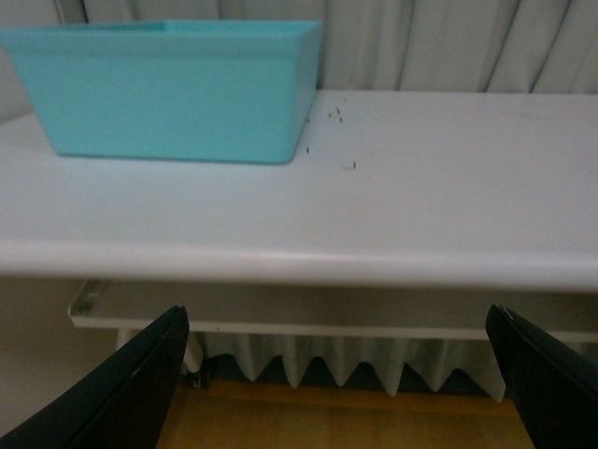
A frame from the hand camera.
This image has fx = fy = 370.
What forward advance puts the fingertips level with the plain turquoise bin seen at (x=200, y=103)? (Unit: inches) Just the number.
10.6

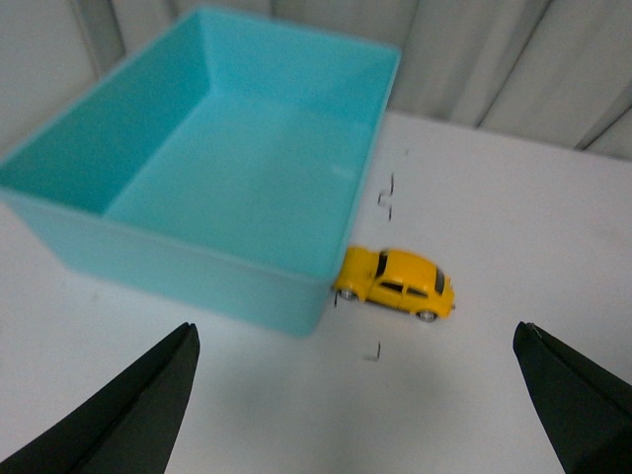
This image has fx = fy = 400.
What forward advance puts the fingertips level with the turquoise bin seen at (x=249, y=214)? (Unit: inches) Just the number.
11.8

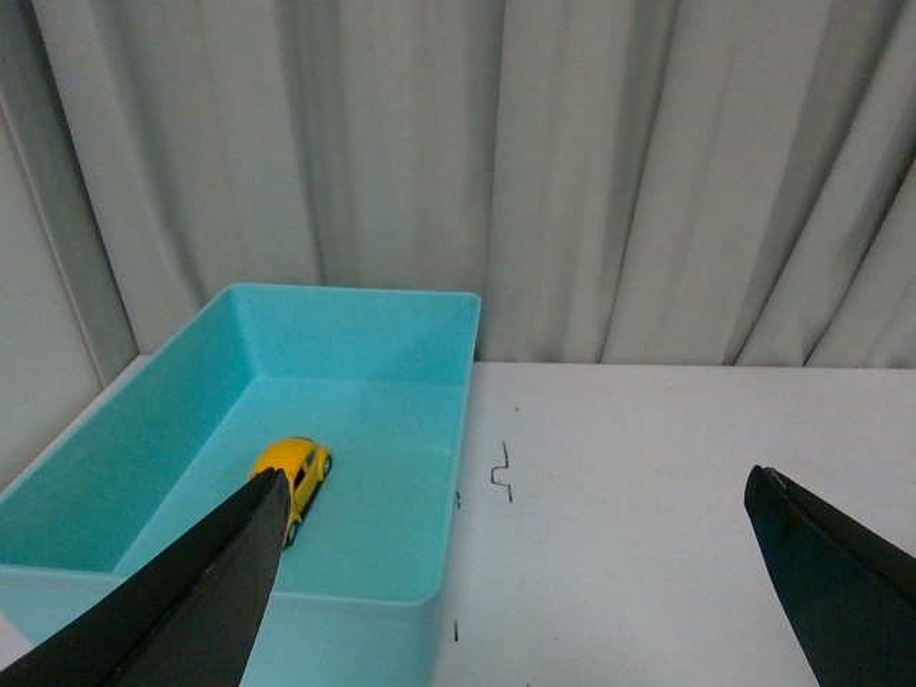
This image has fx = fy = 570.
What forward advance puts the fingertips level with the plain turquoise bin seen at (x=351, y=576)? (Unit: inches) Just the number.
6.8

